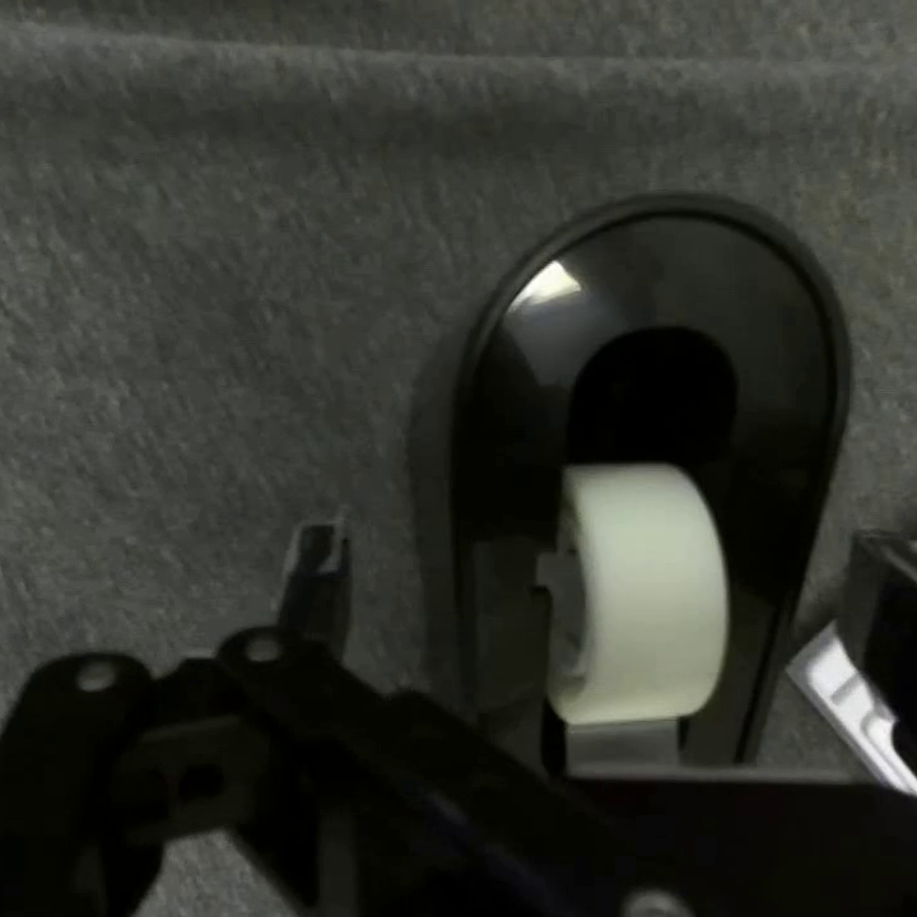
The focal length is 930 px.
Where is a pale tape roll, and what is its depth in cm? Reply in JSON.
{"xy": [632, 575], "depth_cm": 14.0}
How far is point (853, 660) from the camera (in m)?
0.16
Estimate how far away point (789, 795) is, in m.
0.09
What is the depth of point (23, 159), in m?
0.18
